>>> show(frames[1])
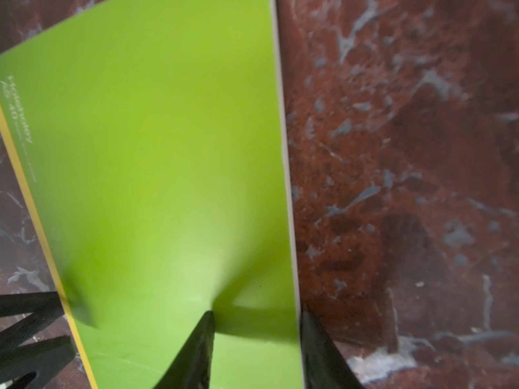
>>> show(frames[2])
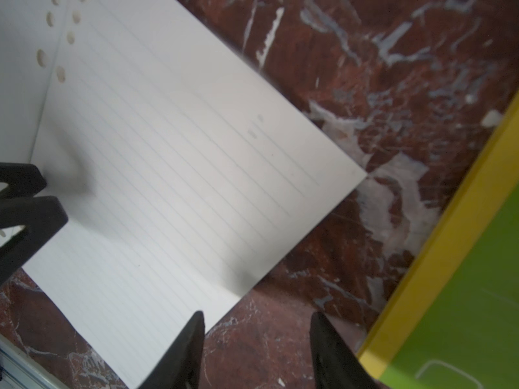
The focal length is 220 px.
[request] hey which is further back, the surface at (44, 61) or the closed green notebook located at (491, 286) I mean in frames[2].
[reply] The surface at (44, 61)
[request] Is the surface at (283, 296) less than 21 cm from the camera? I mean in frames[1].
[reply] Yes
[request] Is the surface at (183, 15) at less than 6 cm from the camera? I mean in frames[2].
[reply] No
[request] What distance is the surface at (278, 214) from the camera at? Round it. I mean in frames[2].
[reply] About 10 cm
